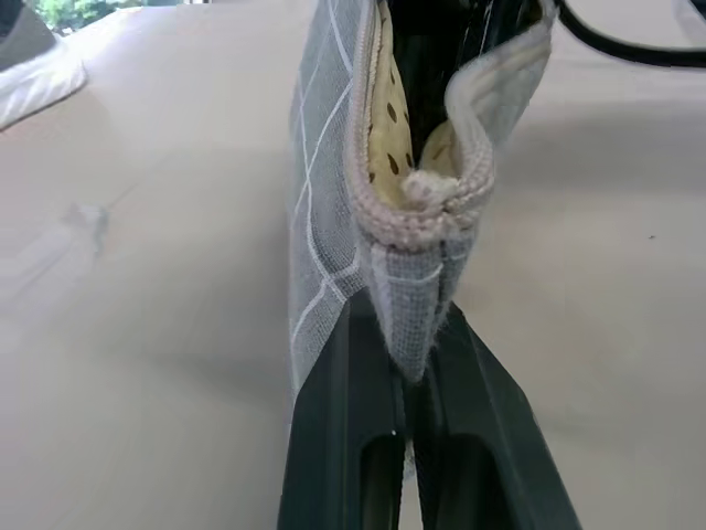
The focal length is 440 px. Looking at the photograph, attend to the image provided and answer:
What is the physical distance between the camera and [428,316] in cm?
6.2

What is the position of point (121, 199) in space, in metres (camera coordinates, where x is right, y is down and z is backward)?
(-0.142, -0.043, -0.268)

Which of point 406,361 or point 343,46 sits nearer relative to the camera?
point 406,361

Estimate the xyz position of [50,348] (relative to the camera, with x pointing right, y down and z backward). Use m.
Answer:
(-0.139, 0.037, -0.199)

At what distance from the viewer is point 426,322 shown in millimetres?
63

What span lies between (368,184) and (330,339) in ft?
0.082

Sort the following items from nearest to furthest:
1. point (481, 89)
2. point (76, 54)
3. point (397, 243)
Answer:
point (397, 243)
point (481, 89)
point (76, 54)

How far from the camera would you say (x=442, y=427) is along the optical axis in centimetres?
5.8

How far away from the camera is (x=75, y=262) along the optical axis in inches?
9.31

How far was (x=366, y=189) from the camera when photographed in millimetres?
64

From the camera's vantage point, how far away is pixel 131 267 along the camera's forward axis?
225 mm

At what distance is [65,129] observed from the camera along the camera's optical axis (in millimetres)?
360

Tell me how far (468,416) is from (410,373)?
1.1 centimetres

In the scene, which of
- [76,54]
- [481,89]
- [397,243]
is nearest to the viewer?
[397,243]

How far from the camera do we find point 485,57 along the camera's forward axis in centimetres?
9.4

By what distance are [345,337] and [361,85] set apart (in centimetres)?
5.1

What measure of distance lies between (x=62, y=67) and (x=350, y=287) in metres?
0.446

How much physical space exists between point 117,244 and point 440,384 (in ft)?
0.754

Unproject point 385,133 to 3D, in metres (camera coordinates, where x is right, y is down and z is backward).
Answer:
(0.007, -0.026, -0.084)

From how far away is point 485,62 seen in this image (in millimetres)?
93

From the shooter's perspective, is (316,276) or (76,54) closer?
(316,276)

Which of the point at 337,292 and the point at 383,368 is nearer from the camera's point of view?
the point at 383,368

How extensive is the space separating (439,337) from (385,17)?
75 millimetres
